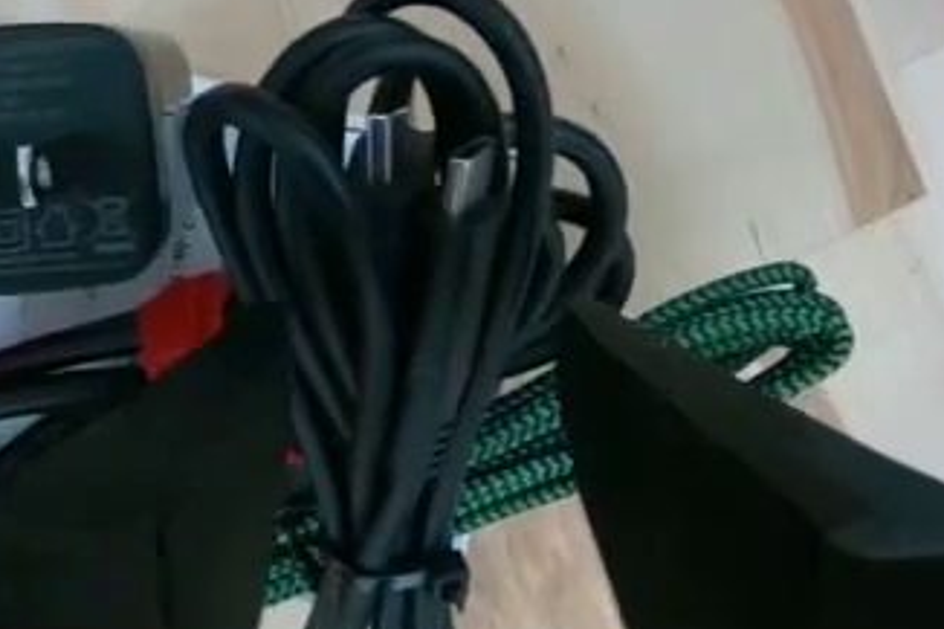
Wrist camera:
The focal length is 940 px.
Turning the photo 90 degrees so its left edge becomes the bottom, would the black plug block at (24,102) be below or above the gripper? Below.
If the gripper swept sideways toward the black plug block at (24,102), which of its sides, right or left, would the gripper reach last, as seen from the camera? Left.
